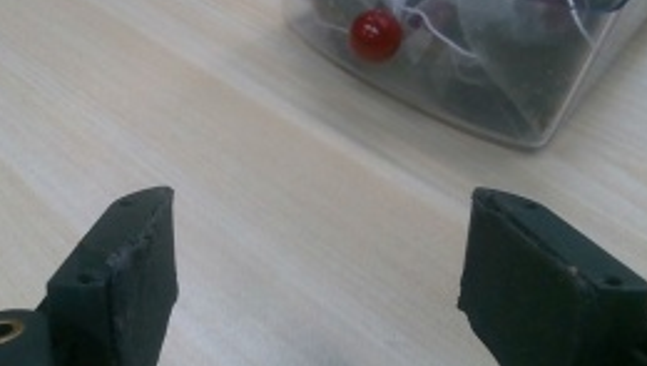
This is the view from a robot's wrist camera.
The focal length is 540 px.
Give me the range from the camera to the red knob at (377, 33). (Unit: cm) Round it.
17 cm.
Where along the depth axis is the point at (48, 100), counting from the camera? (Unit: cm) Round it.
19 cm.
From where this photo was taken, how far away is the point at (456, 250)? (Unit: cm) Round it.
16 cm.
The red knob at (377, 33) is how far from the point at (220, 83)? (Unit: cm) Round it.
6 cm.
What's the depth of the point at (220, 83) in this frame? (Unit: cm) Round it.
21 cm.
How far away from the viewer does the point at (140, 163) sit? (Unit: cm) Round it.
17 cm.
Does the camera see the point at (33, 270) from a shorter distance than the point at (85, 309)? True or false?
False.
